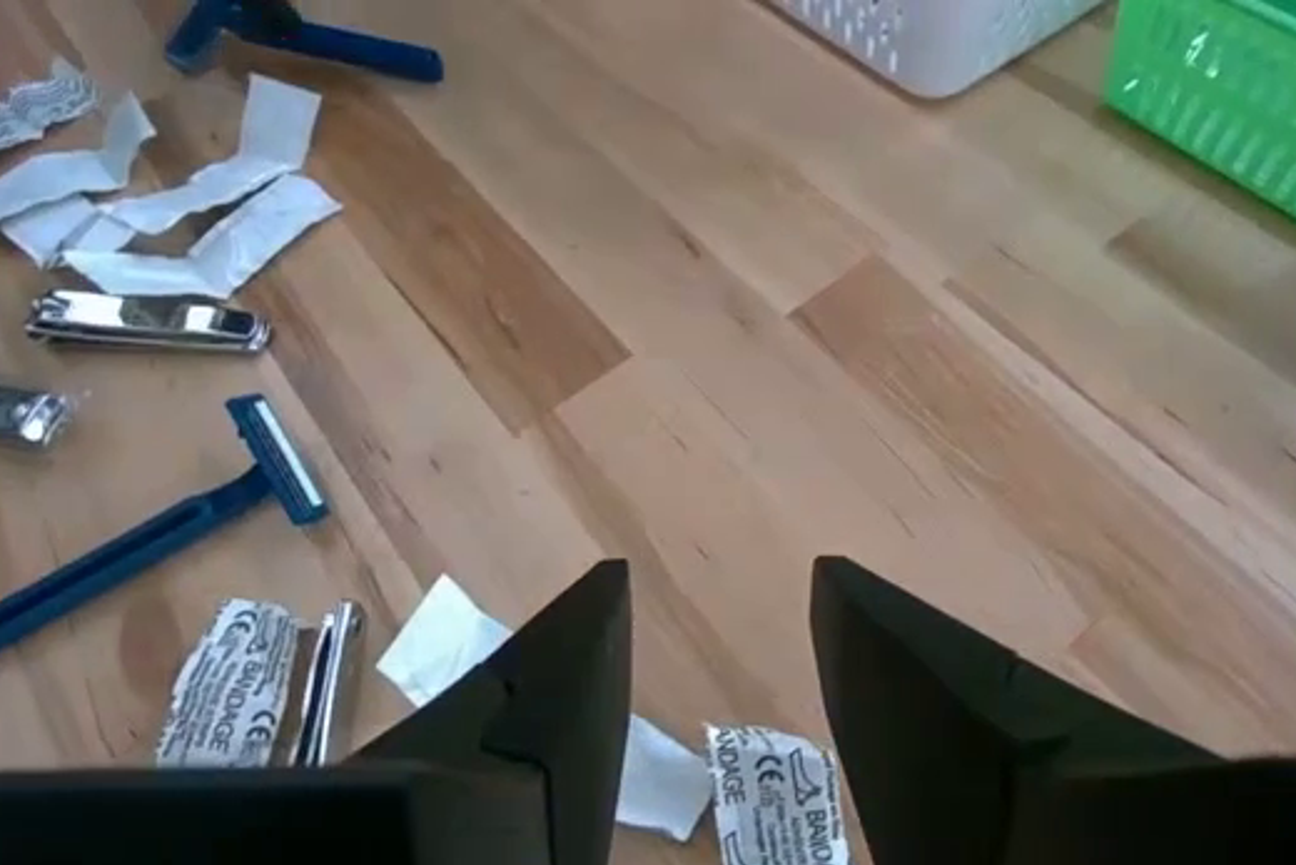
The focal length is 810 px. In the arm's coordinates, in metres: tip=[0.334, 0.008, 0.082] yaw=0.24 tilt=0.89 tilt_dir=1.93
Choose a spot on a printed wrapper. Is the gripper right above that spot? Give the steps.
Printed wrapper: pixel (771, 786)
Where the gripper would land: (758, 724)
Error right in the picture ≈ 0.003 m
Error up in the picture ≈ -0.014 m
Picture right, in the arm's axes = (cos(yaw), sin(yaw)) = (cos(0.24), sin(0.24)) = (0.971, 0.238)
Picture up, in the arm's axes = (-sin(yaw), cos(yaw)) = (-0.238, 0.971)
Move = error right × picture right + error up × picture up = 0.003 × (0.971, 0.238) + (-0.014) × (-0.238, 0.971) = (0.006, -0.013) m
Goal = tip + move = (0.334, 0.008) + (0.006, -0.013) = (0.340, -0.005) m
Length of the move = √(0.006² + (-0.013)²) = 0.014 m
Lined up (within 0.02 m)? 0.014 < 0.02, so yes
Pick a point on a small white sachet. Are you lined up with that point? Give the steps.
Small white sachet: pixel (434, 641)
Where the gripper would land: (758, 724)
Error right in the picture ≈ -0.078 m
Error up in the picture ≈ 0.019 m
Picture right, in the arm's axes = (cos(yaw), sin(yaw)) = (cos(0.24), sin(0.24)) = (0.971, 0.238)
Picture up, in the arm's axes = (-sin(yaw), cos(yaw)) = (-0.238, 0.971)
Move = error right × picture right + error up × picture up = -0.078 × (0.971, 0.238) + 0.019 × (-0.238, 0.971) = (-0.080, 0.000) m
Goal = tip + move = (0.334, 0.008) + (-0.080, 0.000) = (0.254, 0.008) m
Length of the move = √((-0.080)² + 0.000²) = 0.080 m
Lined up (within 0.02 m)? 0.080 ≥ 0.02, so no
